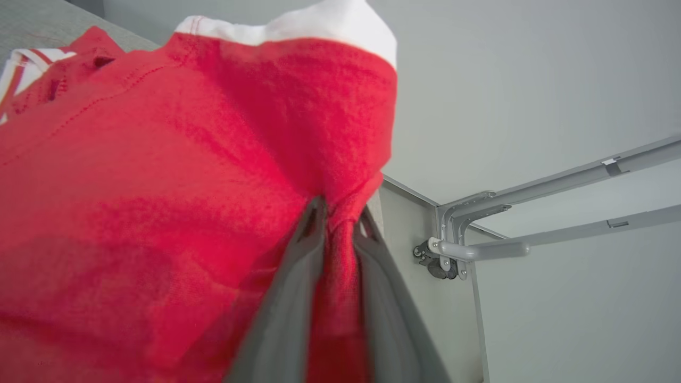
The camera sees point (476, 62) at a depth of 18.0 inches.
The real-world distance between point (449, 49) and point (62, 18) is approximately 19.1 inches.
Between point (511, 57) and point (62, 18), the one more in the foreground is point (62, 18).
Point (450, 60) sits 18.1 inches from the camera.
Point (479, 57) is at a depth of 17.7 inches.
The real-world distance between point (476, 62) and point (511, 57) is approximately 2.1 inches.
